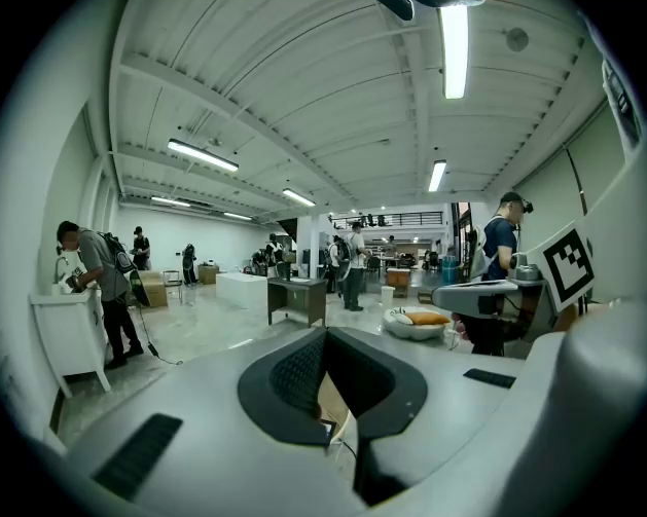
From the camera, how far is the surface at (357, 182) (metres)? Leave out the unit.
3.582
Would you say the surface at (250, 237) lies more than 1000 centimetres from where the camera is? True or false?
False.
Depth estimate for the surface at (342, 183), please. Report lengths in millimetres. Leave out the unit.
3686
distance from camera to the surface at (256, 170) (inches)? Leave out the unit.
116.7
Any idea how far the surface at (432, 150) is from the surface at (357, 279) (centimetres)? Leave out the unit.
287.4
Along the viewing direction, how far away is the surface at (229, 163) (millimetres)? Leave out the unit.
2143
